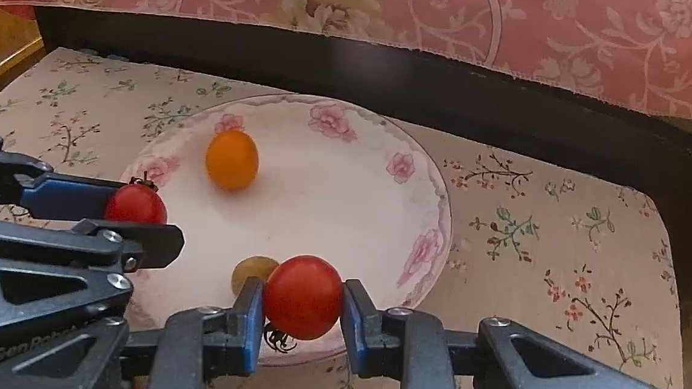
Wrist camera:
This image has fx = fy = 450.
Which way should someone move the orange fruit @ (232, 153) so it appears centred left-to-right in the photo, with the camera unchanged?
right
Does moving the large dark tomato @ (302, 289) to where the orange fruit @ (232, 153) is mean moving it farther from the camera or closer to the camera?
farther
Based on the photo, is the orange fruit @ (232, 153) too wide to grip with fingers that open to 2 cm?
yes
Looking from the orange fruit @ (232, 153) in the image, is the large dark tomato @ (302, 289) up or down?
down
